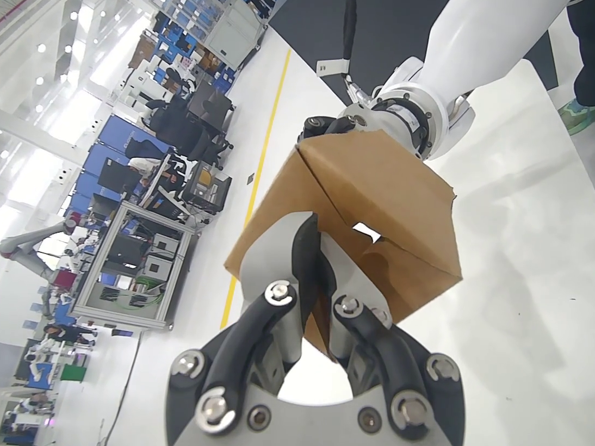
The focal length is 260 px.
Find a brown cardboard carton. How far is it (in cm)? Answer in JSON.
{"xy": [351, 179], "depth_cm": 12.0}
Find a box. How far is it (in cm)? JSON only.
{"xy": [164, 246], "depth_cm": 294.3}
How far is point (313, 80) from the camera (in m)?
2.61
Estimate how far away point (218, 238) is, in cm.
276.6
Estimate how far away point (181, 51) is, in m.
5.24
